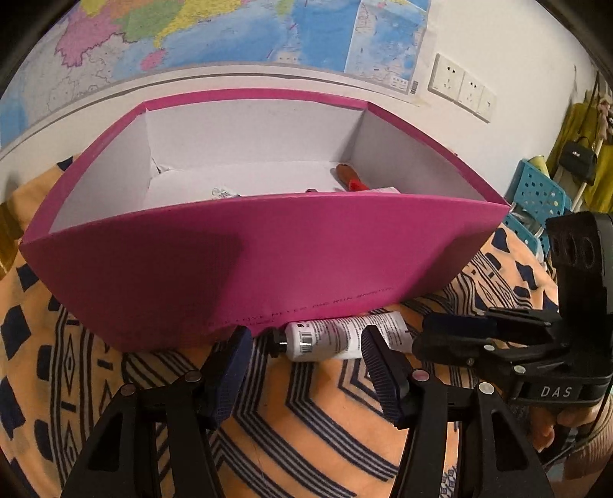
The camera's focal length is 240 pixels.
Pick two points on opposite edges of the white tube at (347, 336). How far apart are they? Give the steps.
True span ≈ 2.6 cm
Edge pixels: (345, 317), (350, 358)
Span in pixels = sqrt((350 - 345)^2 + (358 - 317)^2) = 41 px
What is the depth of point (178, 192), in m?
0.23
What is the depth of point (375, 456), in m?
0.10
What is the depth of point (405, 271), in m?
0.14
